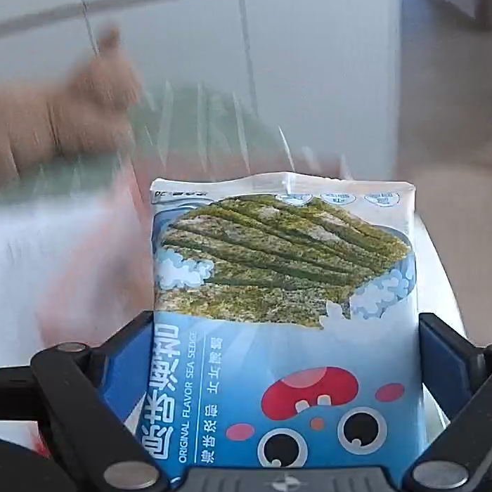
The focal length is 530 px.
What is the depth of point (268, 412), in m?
0.115
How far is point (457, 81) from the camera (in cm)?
242.4
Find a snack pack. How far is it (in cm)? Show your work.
Position in the image: (285, 360)
Edge pixels: (155, 326), (417, 327)
Size in the image = sqrt((417 - 155)**2 + (327 - 326)**2) = 262 px
Real size ~ 6.5 cm
Depth = focal length * real size / size in the image = 530 * 6.5 / 262 = 13.1 cm
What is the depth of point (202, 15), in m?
1.340
